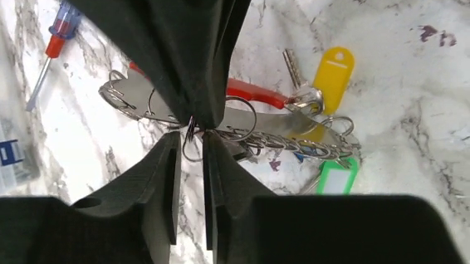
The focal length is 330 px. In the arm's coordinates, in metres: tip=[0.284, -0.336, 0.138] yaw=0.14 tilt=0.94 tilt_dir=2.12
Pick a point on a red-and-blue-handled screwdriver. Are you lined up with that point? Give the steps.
Red-and-blue-handled screwdriver: at (63, 29)
Spot straight below the gripper: (272, 118)
Offset right in the image ≈ -0.210 m
Offset up in the image ≈ 0.083 m
Image right, in the arm's axes = (cos(yaw), sin(yaw)) = (cos(0.14), sin(0.14)) = (0.990, 0.140)
Image up, in the arm's axes = (-sin(yaw), cos(yaw)) = (-0.140, 0.990)
Move = offset right * image right + offset up * image up = -0.210 * (0.990, 0.140) + 0.083 * (-0.140, 0.990) = (-0.220, 0.053) m
New position = tip + move = (0.284, -0.336) + (-0.220, 0.053) = (0.064, -0.283) m
Length of the move = sqrt((-0.220)^2 + 0.053^2) = 0.226 m
Lined up (within 0.02 m)? 0.226 >= 0.02, so no
